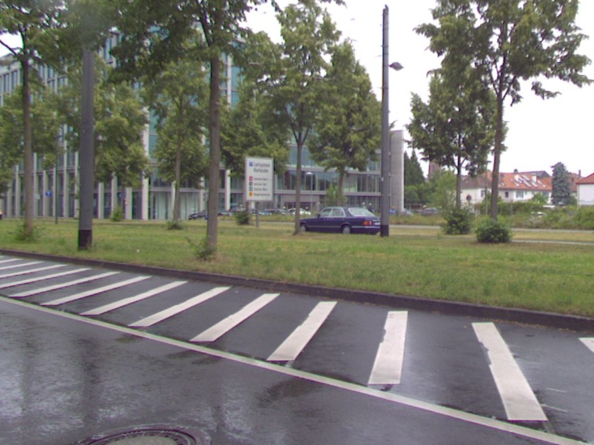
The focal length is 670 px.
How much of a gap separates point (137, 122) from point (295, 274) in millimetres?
33610

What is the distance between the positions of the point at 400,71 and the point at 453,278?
1596 centimetres

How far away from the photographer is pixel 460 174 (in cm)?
3713

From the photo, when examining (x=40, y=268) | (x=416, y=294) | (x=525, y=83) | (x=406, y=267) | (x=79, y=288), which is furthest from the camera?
(x=525, y=83)

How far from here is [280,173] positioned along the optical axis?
50532mm

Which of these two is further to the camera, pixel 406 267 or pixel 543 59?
pixel 543 59

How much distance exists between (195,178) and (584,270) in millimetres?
49557

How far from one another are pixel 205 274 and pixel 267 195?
115 ft

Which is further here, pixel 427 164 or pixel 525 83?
pixel 427 164

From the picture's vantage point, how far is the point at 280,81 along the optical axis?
27.1 meters

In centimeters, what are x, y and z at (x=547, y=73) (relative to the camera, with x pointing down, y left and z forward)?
(-457, -794, 2019)

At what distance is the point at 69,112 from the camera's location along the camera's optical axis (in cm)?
4366

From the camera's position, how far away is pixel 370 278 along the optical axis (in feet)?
38.2

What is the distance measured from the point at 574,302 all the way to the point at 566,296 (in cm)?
94

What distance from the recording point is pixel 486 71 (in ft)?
79.6

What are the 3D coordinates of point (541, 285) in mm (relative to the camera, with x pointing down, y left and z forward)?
(991, -3915, 10343)

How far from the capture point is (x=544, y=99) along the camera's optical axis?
20636 millimetres

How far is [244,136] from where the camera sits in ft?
166

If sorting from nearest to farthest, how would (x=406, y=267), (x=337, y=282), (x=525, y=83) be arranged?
(x=337, y=282) → (x=406, y=267) → (x=525, y=83)

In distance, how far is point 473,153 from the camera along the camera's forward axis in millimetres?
36419

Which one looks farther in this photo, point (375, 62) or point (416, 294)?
point (375, 62)

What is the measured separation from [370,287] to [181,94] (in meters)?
26.8

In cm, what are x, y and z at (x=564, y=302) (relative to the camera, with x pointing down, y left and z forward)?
(98, -334, 805)
